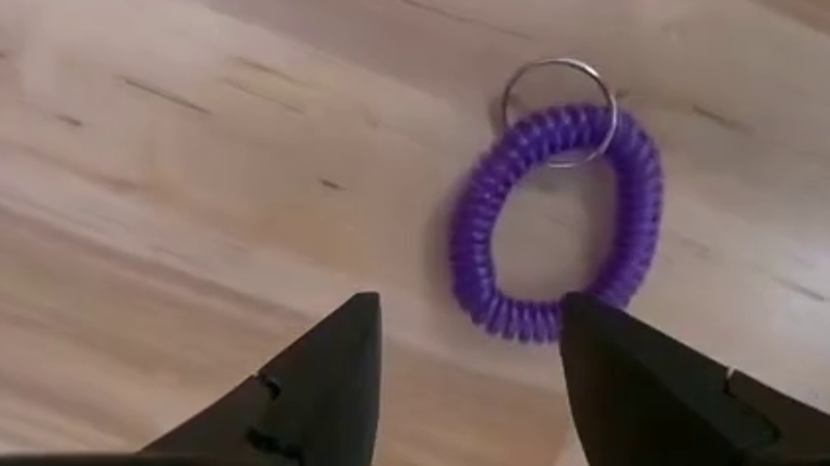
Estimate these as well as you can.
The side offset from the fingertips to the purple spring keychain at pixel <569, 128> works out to 2.2 centimetres to the right.
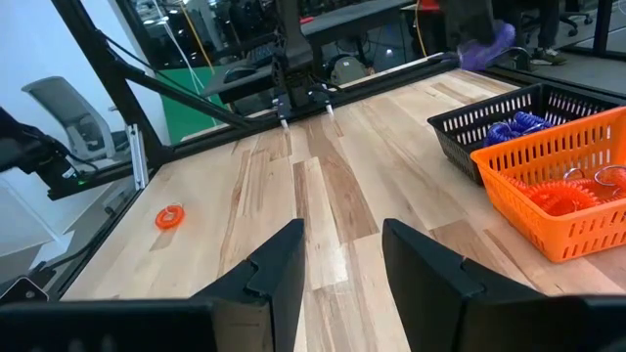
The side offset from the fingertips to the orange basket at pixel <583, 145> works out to 24.4 centimetres to the right.
